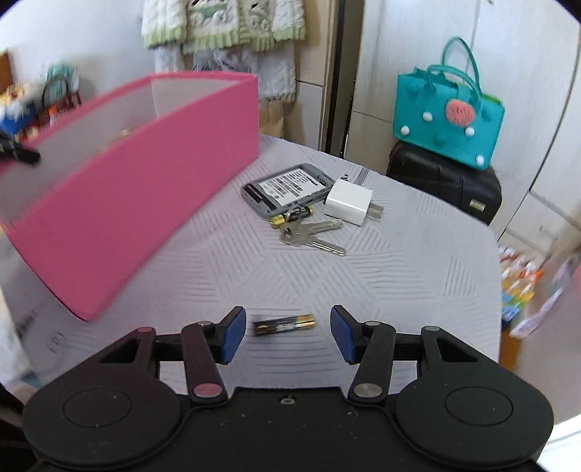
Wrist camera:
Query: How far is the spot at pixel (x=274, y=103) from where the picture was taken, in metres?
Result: Around 0.984 m
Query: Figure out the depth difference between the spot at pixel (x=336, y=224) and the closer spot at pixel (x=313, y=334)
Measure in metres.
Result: Around 0.070 m
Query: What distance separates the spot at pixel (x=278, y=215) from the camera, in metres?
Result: Around 0.255 m
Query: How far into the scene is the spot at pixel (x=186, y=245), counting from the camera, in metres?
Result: Around 0.236 m
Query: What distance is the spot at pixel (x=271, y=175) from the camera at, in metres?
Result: Around 0.297 m
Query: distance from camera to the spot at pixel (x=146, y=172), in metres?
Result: Around 0.183 m
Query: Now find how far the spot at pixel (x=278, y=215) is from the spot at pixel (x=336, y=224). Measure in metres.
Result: Around 0.056 m
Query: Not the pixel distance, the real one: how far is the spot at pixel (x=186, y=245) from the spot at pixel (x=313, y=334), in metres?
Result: Around 0.138 m
